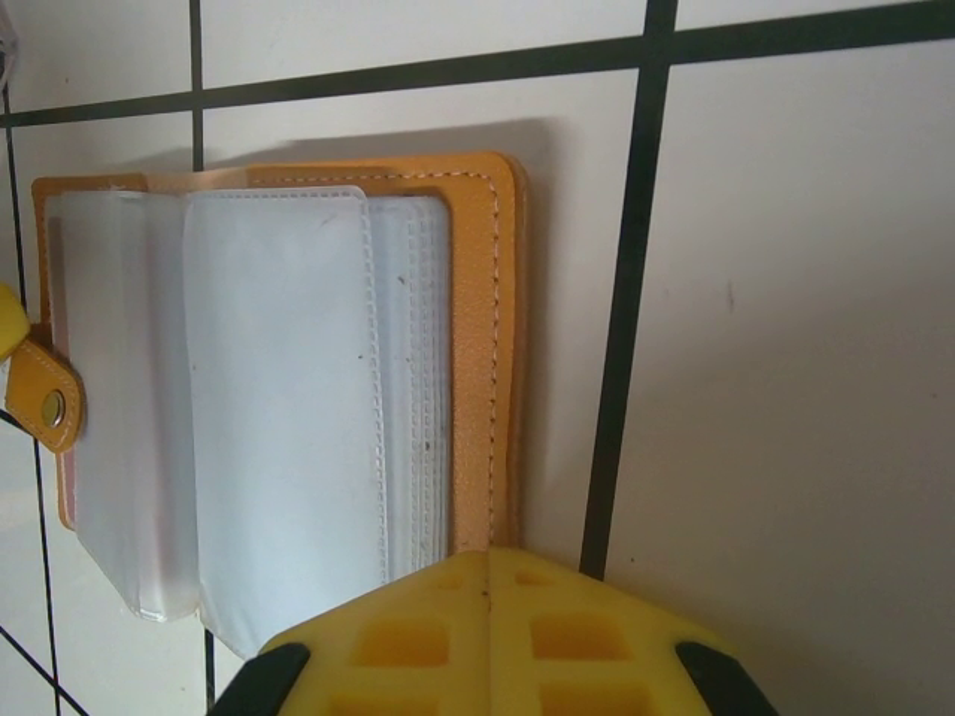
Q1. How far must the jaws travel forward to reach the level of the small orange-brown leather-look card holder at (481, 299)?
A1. Approximately 1.1 centimetres.

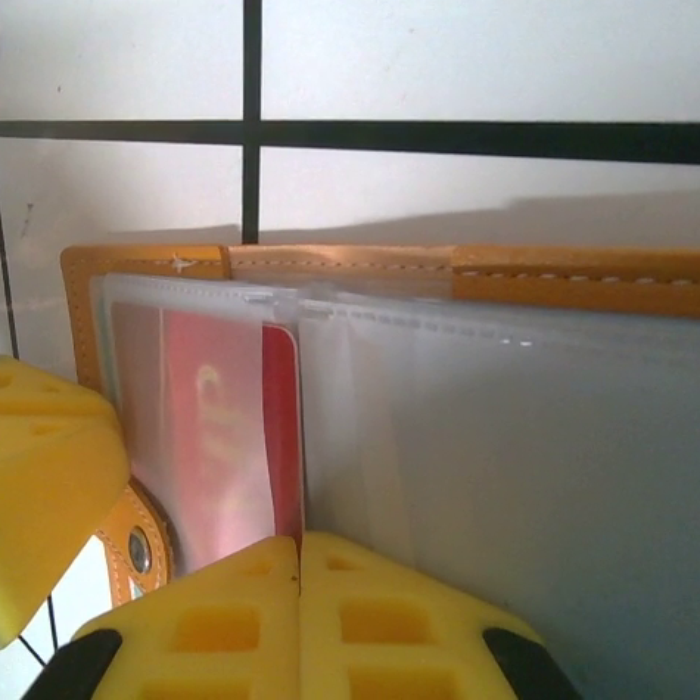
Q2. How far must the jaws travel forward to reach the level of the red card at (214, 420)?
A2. Approximately 1.9 centimetres.

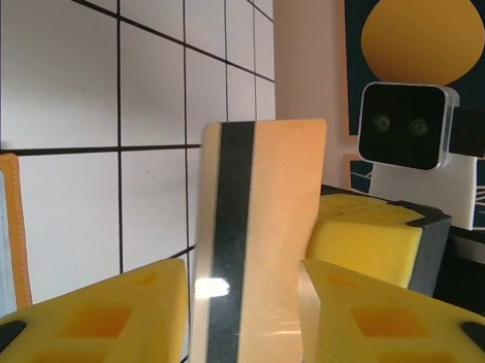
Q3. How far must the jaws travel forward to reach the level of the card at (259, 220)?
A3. Approximately 2.4 centimetres.

